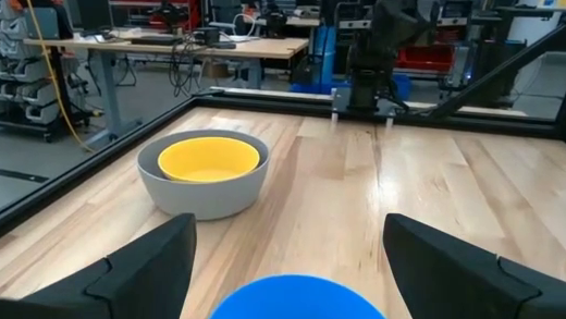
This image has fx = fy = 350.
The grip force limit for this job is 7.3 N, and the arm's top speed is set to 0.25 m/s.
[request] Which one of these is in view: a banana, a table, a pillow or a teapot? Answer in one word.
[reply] Table
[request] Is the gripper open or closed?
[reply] The gripper is open.
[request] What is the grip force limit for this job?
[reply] 7.3 N
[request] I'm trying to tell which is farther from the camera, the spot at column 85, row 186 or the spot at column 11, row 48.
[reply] the spot at column 11, row 48
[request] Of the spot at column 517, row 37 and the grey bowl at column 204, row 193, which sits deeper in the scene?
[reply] the spot at column 517, row 37
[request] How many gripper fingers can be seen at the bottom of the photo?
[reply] There are two gripper fingers.
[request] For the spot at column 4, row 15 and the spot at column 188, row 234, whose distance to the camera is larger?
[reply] the spot at column 4, row 15
